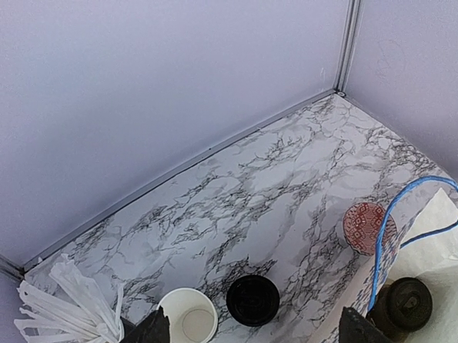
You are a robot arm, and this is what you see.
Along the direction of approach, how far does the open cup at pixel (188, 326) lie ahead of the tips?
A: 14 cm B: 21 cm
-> B: 21 cm
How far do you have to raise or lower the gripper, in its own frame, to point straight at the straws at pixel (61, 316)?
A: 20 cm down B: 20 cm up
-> A: 20 cm down
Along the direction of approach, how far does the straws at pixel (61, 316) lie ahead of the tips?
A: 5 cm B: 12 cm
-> B: 12 cm
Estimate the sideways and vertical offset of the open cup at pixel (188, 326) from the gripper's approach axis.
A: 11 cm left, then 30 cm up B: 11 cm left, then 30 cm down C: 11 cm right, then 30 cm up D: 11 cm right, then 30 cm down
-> B: 11 cm left, then 30 cm down
